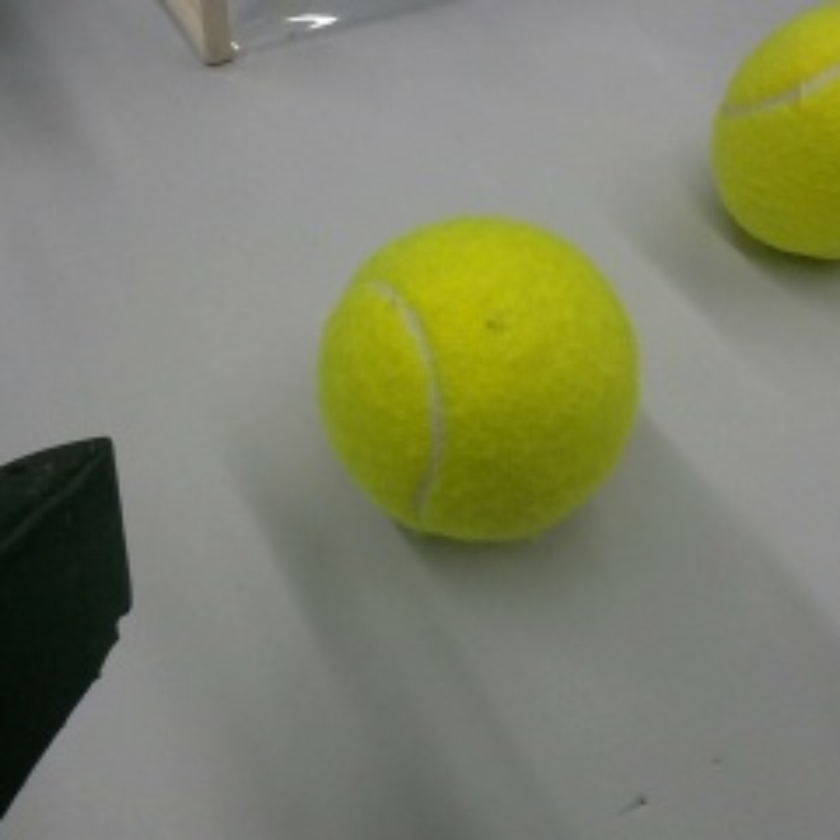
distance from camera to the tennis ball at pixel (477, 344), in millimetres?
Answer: about 129 millimetres
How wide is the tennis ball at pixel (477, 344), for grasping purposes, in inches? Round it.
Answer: about 2 inches
